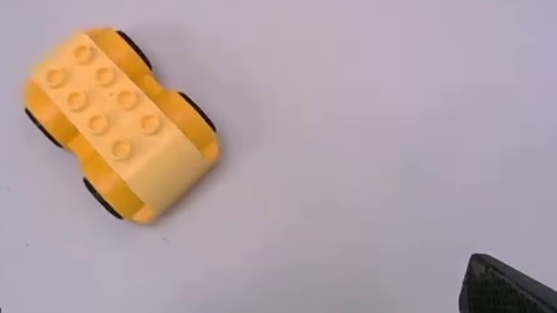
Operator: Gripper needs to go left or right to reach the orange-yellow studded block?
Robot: left
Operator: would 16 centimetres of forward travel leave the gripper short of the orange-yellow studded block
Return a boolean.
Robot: false
